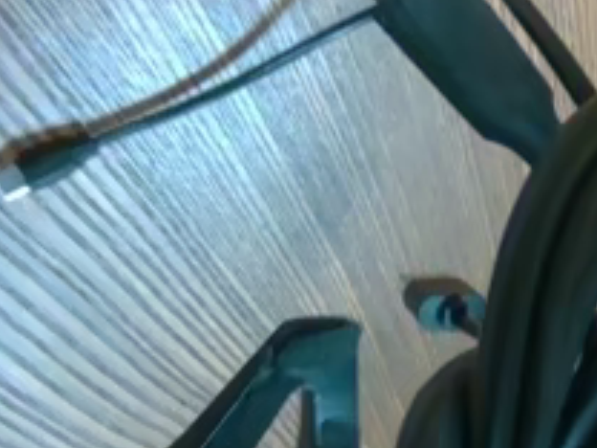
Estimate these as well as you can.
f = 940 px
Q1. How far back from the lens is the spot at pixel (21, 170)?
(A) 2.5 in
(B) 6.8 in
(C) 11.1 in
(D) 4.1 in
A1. C

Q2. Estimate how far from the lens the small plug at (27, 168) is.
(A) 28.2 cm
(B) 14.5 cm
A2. A

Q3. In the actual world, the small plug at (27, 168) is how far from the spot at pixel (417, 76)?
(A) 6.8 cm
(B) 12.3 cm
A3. B

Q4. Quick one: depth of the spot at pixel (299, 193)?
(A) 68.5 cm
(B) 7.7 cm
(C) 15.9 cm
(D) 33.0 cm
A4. D

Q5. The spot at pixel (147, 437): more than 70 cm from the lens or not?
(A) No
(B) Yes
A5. A

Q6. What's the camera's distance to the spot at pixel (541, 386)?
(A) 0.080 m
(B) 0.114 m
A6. A

